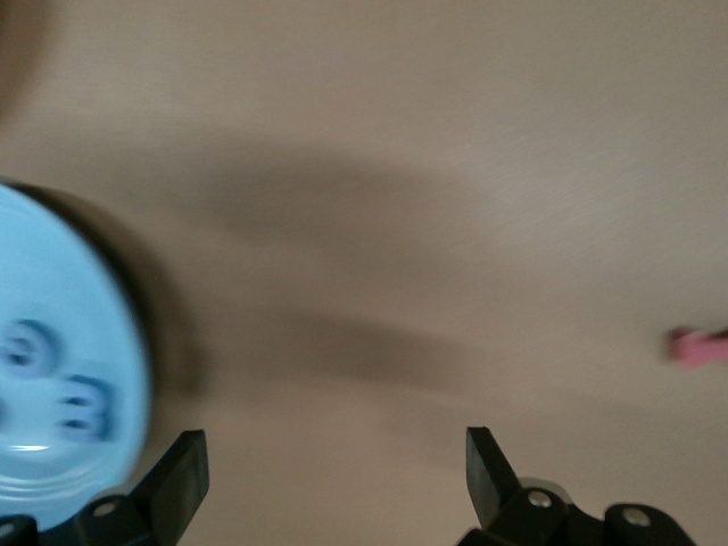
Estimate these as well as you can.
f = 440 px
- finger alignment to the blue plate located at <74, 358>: 14.4 centimeters left, 0.7 centimeters up
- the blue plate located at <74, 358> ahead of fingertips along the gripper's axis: 7.1 centimeters
